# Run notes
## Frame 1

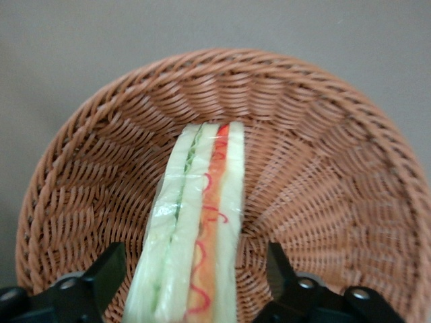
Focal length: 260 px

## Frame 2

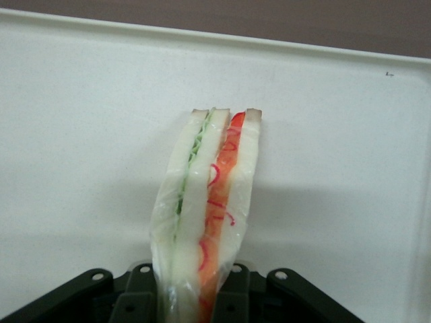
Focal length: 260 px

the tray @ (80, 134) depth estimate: 7.5 in
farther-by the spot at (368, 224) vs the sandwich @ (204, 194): 3.2 in
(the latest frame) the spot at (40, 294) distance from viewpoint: 7.7 in
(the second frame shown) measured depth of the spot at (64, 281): 7.7 in
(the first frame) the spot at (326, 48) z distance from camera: 8.6 in
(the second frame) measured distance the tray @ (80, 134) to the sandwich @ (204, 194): 4.7 in
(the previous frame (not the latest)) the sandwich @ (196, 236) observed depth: 5.2 in
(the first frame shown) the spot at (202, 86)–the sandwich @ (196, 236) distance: 4.0 in
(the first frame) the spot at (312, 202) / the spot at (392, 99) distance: 4.4 in
